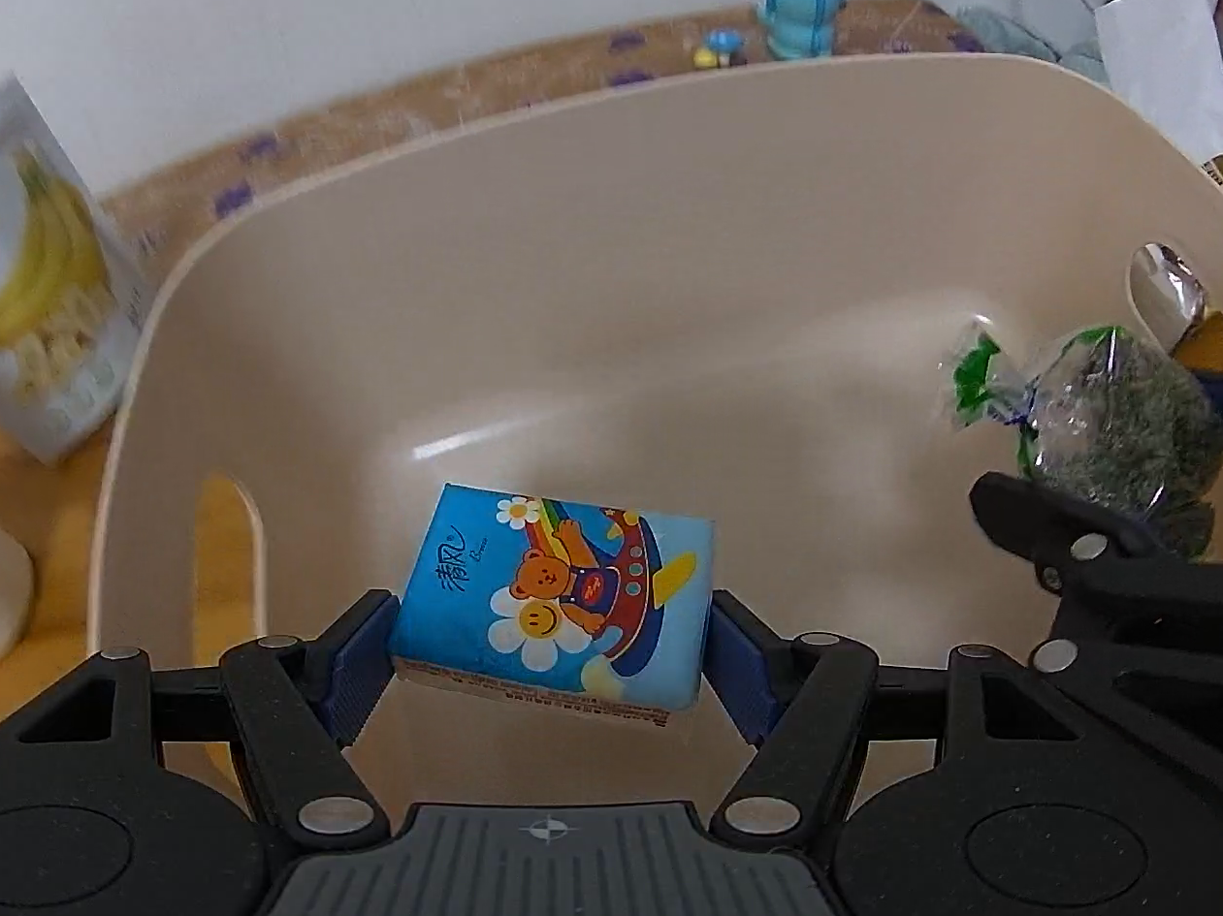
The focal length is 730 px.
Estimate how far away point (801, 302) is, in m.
0.249
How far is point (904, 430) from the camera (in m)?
0.234
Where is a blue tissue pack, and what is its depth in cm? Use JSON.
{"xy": [532, 600], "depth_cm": 13.4}
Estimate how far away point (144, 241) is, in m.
0.388
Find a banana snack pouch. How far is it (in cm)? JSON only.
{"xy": [5, 276], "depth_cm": 24.7}
